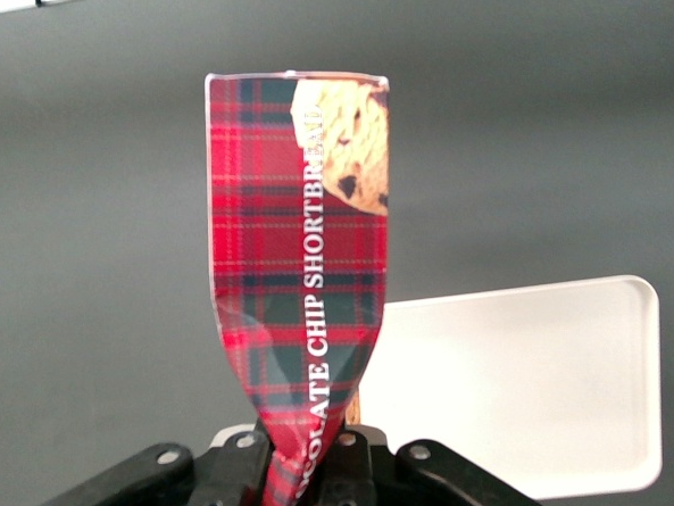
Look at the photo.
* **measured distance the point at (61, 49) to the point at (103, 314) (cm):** 29
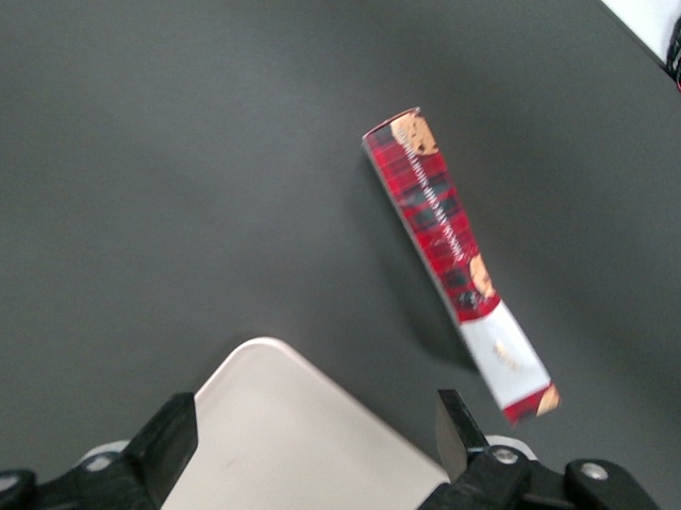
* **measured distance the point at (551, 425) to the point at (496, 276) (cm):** 16
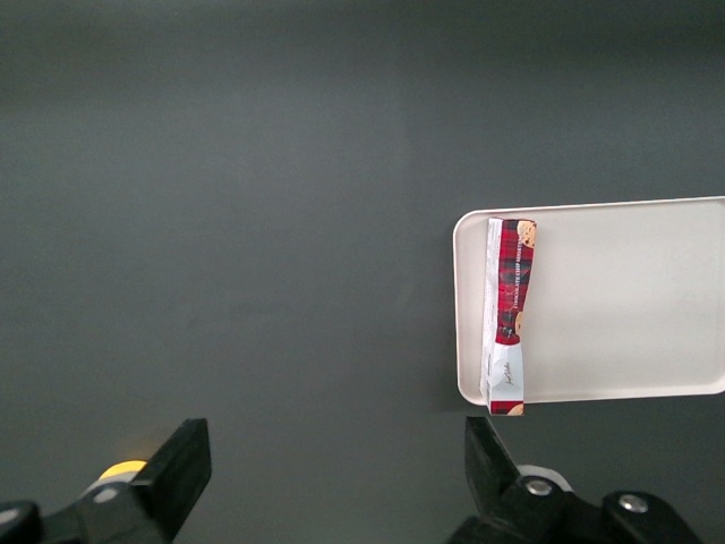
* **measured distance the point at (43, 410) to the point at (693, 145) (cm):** 92
